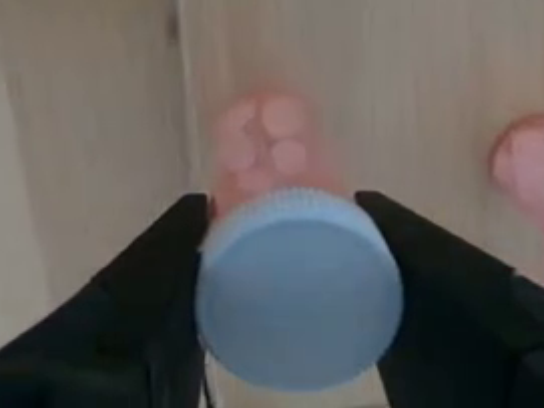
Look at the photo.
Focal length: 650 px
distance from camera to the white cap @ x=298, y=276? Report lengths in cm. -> 8
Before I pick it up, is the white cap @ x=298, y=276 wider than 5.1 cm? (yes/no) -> No.
